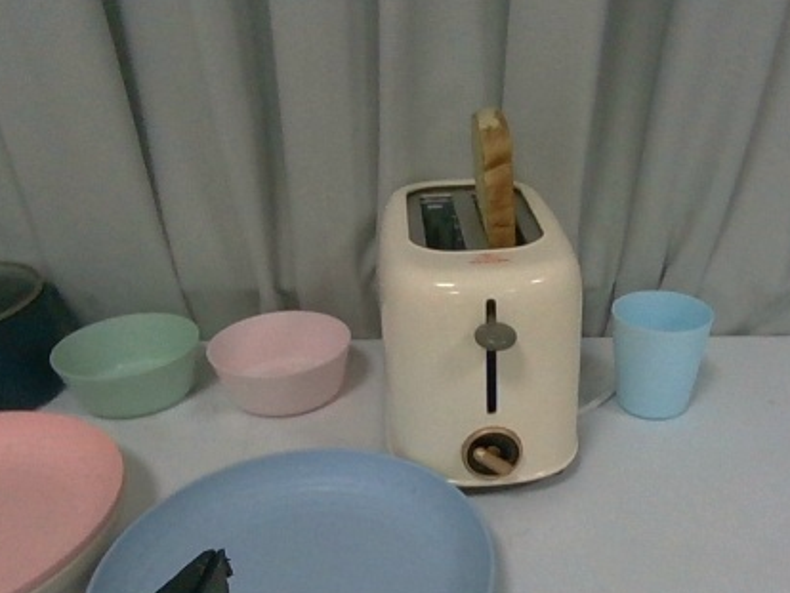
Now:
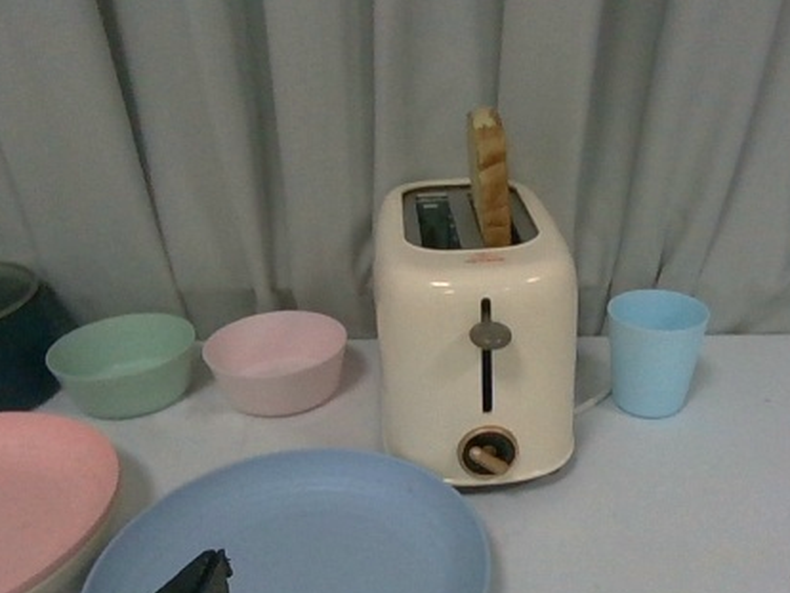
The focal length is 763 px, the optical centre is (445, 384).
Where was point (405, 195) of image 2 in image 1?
[409, 195]
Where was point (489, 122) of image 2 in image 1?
[494, 124]
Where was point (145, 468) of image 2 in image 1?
[150, 468]
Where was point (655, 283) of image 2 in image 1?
[659, 284]
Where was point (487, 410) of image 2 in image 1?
[492, 411]
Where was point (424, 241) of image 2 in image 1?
[428, 241]
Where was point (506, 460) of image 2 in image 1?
[510, 461]
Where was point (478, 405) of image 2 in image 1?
[482, 405]
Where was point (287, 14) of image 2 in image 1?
[292, 14]
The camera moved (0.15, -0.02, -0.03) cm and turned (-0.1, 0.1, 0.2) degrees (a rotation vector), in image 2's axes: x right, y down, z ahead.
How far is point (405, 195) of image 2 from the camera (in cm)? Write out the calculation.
In image 1: (409, 195)
Lens distortion: small
With the camera's turn undone = (409, 195) rotated by (0.1, -0.1, -0.2) degrees = (407, 194)
Disparity in x = 407 - 405 = 2 px, too small to triangulate
Depth ≈ 60.1 cm
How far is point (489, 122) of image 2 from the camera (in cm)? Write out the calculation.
In image 1: (494, 124)
Lens distortion: small
With the camera's turn undone = (494, 124) rotated by (0.1, -0.1, -0.2) degrees = (492, 122)
Disparity in x = 492 - 489 = 3 px, too small to triangulate
Depth ≈ 50.4 cm
